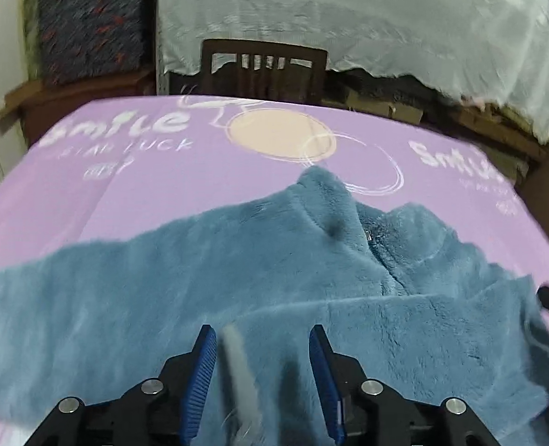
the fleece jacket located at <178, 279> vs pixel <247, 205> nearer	the fleece jacket located at <178, 279>
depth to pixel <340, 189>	22.6cm
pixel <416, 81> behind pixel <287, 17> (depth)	18.6cm
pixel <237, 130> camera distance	37.9cm
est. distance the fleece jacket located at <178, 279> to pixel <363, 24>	102.3cm
